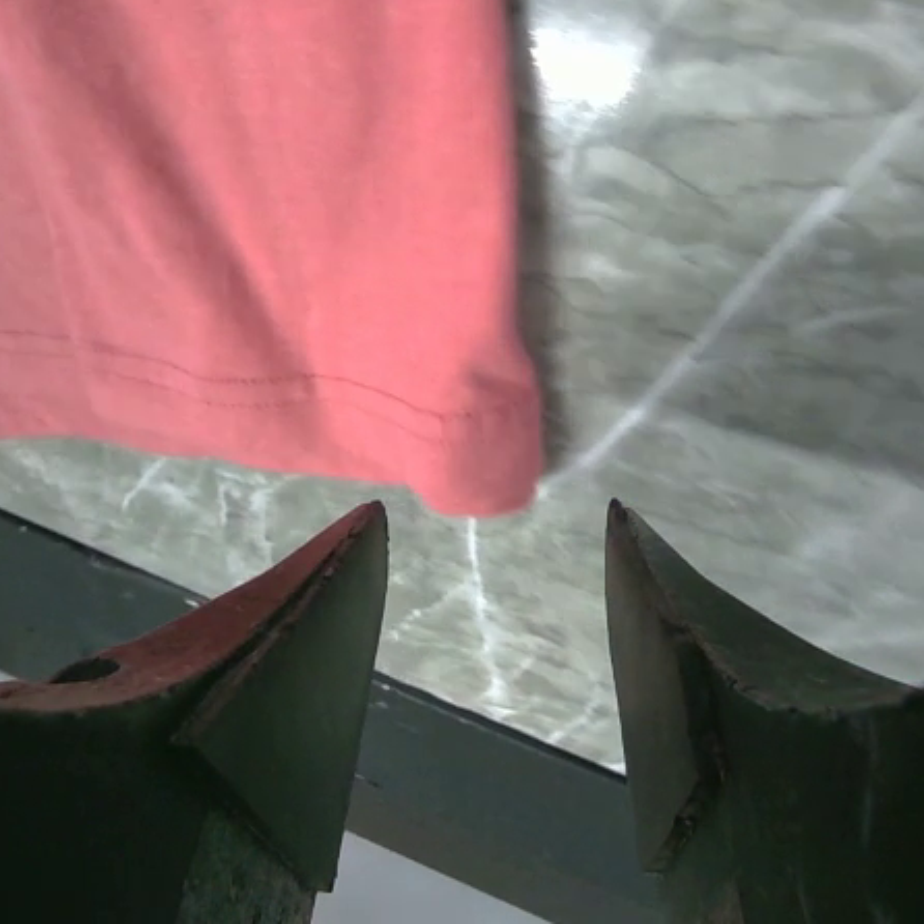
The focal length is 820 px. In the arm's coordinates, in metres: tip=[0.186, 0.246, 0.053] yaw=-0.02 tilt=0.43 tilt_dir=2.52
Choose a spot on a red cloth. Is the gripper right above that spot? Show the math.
Red cloth: at (181, 179)
Spot straight below the gripper: (566, 400)
Error right in the image ≈ -0.090 m
Error up in the image ≈ 0.040 m
Image right, in the arm's axes = (cos(yaw), sin(yaw)) = (cos(-0.02), sin(-0.02)) = (1.000, -0.020)
Image up, in the arm's axes = (-sin(yaw), cos(yaw)) = (0.020, 1.000)
Move = error right * image right + error up * image up = -0.090 * (1.000, -0.020) + 0.040 * (0.020, 1.000) = (-0.089, 0.042) m
New position = tip + move = (0.186, 0.246) + (-0.089, 0.042) = (0.097, 0.288) m
Length of the move = sqrt((-0.089)^2 + 0.042^2) = 0.098 m
Lined up (within 0.02 m)? 0.098 >= 0.02, so no
